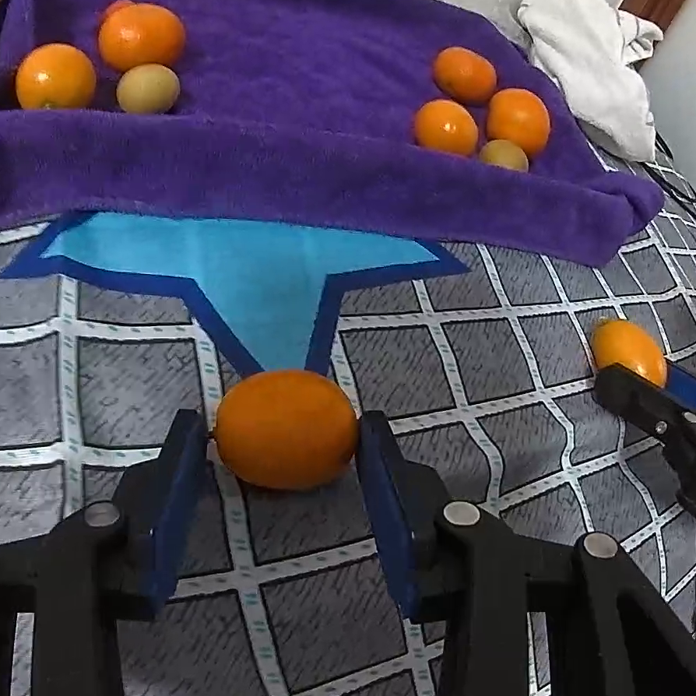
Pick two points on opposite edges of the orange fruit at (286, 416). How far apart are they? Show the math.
True size ≈ 3.1 cm
Edges: (286, 369), (286, 490)
Size in the image = 490 - 369 = 121 px
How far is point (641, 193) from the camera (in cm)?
21.1
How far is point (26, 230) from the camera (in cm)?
14.7
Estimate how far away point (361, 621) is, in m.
0.108
